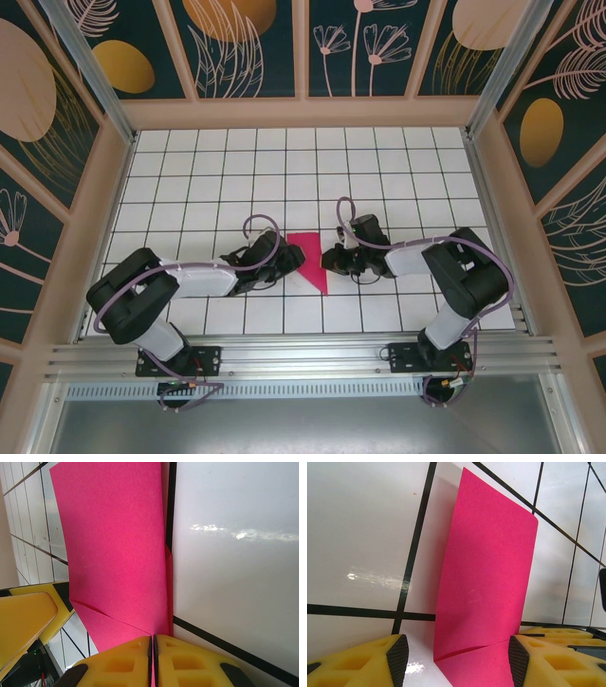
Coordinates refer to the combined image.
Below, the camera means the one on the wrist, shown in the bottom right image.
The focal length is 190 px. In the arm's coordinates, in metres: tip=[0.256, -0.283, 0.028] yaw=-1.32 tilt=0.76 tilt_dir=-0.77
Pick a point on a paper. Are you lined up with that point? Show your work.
Paper: pixel (487, 579)
Where the gripper would land if lowered straight down: (440, 633)
Gap right in the picture ≈ 0.035 m
Gap up in the picture ≈ 0.029 m
Picture right, in the arm's axes = (cos(yaw), sin(yaw)) = (cos(-1.32), sin(-1.32)) = (0.248, -0.969)
Picture up, in the arm's axes = (-sin(yaw), cos(yaw)) = (0.969, 0.248)
Move = gap right × picture right + gap up × picture up = 0.035 × (0.248, -0.969) + 0.029 × (0.969, 0.248) = (0.037, -0.027) m
Goal = tip + move = (0.256, -0.283) + (0.037, -0.027) = (0.293, -0.310) m
Length of the move = √(0.037² + (-0.027)²) = 0.046 m
Lined up (within 0.02 m)? 0.046 ≥ 0.02, so no
